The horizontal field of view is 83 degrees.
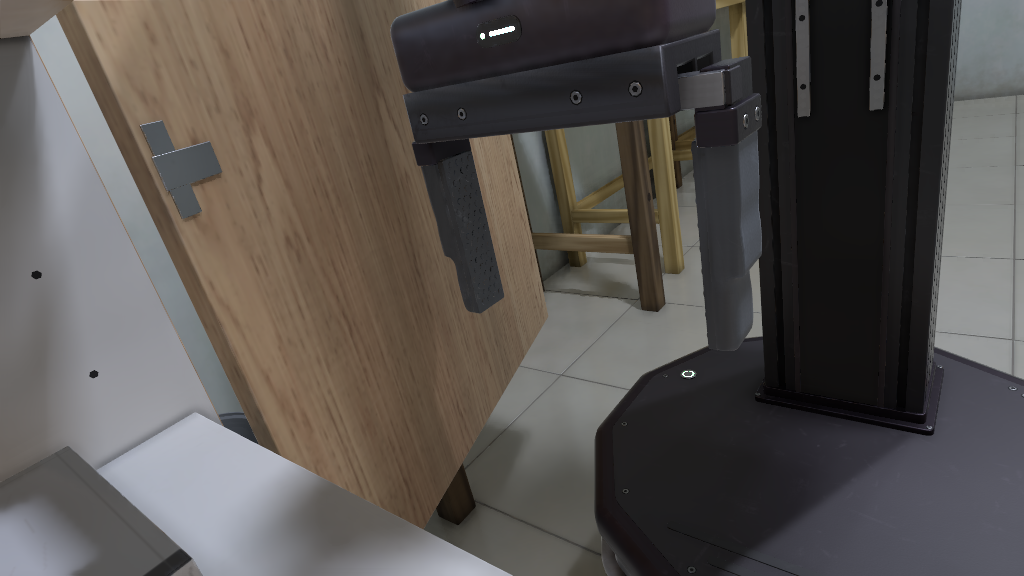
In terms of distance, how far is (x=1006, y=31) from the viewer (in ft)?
8.79

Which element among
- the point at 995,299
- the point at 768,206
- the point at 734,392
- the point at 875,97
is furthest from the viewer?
the point at 995,299

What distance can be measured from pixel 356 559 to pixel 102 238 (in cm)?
24.5

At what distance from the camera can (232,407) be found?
3.706 ft

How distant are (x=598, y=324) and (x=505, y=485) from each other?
60.9 cm

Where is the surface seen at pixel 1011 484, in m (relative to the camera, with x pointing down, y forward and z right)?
(0.182, 0.532, 0.462)

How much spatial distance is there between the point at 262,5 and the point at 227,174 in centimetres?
14.2

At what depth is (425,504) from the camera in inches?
24.16

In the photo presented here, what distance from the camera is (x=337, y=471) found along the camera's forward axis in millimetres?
490

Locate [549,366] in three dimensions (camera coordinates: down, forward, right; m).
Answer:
(0.191, 1.402, 0.091)

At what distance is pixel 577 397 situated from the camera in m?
1.26

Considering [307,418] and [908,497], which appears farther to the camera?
[908,497]

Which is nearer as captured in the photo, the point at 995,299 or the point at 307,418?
the point at 307,418

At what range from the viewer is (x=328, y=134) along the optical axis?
0.50m

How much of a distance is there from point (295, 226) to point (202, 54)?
13.5 centimetres

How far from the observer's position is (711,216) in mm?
185

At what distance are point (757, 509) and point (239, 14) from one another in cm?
62.5

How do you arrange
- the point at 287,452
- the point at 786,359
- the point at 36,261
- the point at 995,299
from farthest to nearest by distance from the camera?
the point at 995,299 → the point at 786,359 → the point at 287,452 → the point at 36,261

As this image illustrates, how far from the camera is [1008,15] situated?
8.706ft

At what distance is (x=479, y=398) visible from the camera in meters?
0.74

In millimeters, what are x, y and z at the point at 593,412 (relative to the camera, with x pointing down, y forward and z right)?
(259, 1197, 170)

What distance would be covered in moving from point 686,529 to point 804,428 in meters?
0.20

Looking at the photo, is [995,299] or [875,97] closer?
[875,97]
